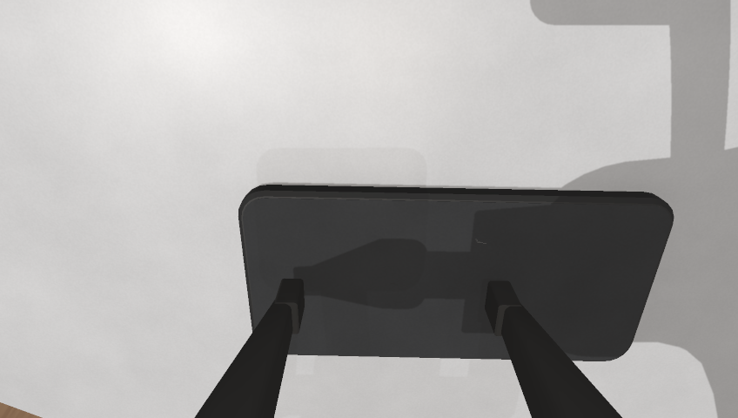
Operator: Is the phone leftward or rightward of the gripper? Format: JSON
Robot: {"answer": "right"}
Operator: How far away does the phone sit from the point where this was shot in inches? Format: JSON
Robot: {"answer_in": 6}
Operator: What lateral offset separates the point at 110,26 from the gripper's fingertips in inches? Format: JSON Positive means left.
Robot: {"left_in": 3}
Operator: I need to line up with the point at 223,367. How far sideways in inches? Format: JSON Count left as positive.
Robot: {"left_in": 3}
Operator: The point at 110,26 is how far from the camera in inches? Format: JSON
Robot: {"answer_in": 5}
